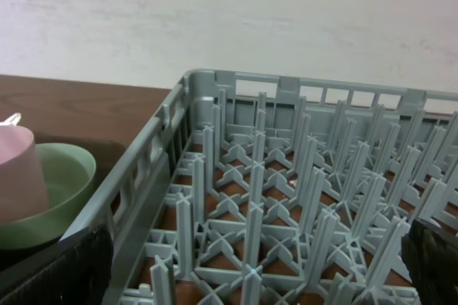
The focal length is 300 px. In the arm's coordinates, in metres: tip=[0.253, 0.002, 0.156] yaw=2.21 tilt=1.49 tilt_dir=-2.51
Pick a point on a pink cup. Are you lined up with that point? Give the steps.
Pink cup: at (4, 197)
Spot straight below the gripper: below the picture
Error right in the picture ≈ -0.199 m
Error up in the picture ≈ 0.120 m
Picture right, in the arm's axes = (cos(yaw), sin(yaw)) = (cos(2.21), sin(2.21)) = (-0.597, 0.803)
Picture up, in the arm's axes = (-sin(yaw), cos(yaw)) = (-0.803, -0.597)
Move = error right × picture right + error up × picture up = -0.199 × (-0.597, 0.803) + 0.120 × (-0.803, -0.597) = (0.022, -0.231) m
Target = tip + move = (0.253, 0.002) + (0.022, -0.231) = (0.275, -0.229) m
Length of the move = √(0.022² + (-0.231)²) = 0.232 m
Lined up (within 0.02 m)? 0.232 ≥ 0.02, so no
